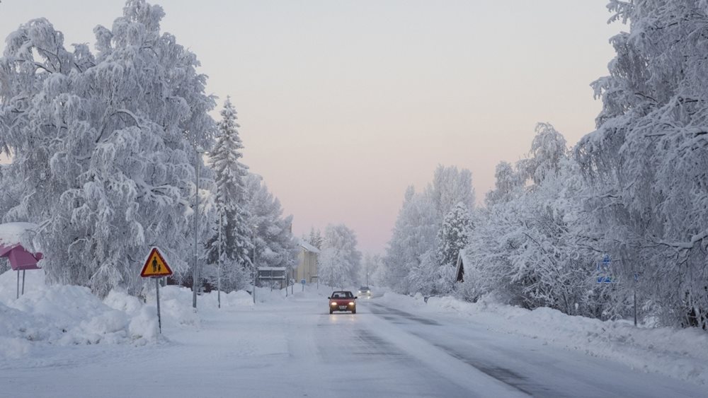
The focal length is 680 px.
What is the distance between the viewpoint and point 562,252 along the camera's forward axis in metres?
30.9

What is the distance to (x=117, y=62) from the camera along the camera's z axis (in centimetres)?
2709

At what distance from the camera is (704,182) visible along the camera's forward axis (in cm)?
1230

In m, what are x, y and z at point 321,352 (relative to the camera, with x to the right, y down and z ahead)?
(-0.80, 3.75, 16.69)

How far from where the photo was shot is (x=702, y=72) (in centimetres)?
1255

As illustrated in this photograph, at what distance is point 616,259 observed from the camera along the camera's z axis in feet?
49.4

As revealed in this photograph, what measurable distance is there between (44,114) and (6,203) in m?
34.1

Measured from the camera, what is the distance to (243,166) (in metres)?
67.2

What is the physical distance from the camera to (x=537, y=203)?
3347 centimetres

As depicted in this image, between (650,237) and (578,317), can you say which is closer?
(650,237)

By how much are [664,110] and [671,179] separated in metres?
1.64

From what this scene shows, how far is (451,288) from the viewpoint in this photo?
70.3 meters

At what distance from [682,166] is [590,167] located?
310 centimetres

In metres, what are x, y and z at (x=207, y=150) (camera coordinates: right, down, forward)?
(-7.72, -2.58, 36.09)

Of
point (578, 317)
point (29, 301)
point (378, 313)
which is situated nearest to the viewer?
point (29, 301)

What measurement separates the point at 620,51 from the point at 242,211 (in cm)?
5495

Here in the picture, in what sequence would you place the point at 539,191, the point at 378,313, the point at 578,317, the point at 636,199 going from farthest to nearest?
1. the point at 378,313
2. the point at 539,191
3. the point at 578,317
4. the point at 636,199

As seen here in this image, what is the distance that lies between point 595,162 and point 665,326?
5.18 meters

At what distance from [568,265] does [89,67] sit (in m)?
22.5

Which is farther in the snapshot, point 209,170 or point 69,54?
point 209,170

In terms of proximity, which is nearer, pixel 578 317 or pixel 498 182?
pixel 578 317

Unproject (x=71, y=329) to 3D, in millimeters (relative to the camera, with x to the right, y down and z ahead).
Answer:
(-7199, 3334, 17391)

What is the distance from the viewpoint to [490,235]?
35.7m
